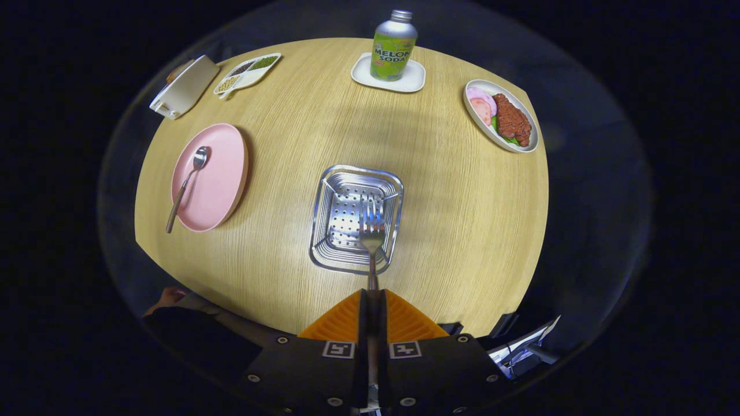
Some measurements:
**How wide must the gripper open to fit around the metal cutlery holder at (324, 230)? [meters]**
about 0.123 meters

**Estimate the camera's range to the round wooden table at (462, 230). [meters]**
about 0.277 meters

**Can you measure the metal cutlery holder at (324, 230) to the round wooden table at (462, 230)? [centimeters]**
about 21.1 centimeters

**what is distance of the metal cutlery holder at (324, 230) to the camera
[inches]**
about 10.2 inches

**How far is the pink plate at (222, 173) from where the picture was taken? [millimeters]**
about 242 millimeters

